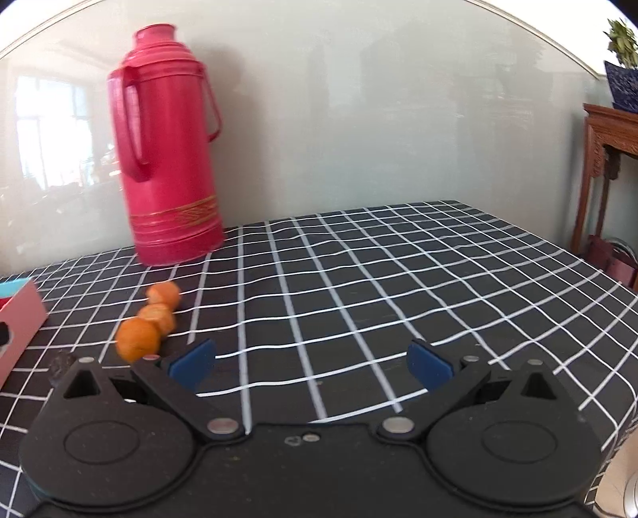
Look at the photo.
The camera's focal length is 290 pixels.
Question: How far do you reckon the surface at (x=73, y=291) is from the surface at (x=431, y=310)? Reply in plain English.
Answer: Around 454 millimeters, point to point.

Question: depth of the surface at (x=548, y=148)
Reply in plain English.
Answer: Approximately 614 millimeters.

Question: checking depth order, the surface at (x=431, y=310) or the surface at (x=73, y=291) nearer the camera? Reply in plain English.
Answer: The closer one is the surface at (x=431, y=310).

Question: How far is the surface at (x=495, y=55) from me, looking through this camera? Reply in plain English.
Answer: About 474 millimeters.

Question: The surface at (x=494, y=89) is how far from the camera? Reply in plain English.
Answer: The camera is 513 millimeters from the surface at (x=494, y=89).

